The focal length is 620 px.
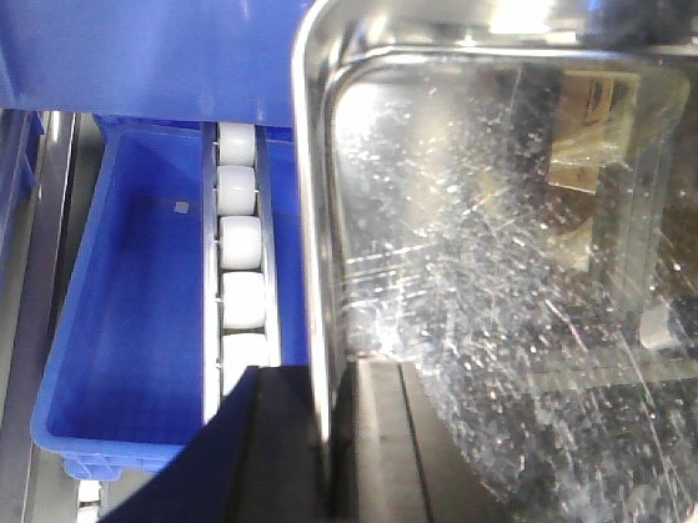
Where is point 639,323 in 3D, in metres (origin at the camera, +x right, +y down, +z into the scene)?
(0.072, 0.015, 0.160)

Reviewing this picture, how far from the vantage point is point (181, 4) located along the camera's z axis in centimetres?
30.6

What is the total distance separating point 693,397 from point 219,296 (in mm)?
247

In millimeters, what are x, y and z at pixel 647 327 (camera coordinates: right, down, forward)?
(74, 16, 162)

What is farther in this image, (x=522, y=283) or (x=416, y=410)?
(x=522, y=283)

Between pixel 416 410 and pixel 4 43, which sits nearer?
pixel 416 410

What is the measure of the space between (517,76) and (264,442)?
122 mm

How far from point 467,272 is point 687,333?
71 mm

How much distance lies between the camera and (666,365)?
16.4 centimetres

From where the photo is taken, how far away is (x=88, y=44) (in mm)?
317

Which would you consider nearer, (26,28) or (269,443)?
(269,443)

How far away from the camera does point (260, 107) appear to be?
1.229 ft

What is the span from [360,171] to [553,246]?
0.162ft

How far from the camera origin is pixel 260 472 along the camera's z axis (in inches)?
3.39

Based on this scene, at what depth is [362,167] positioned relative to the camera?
0.142 meters

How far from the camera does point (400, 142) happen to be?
0.478 feet

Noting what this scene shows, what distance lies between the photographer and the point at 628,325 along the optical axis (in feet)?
0.515
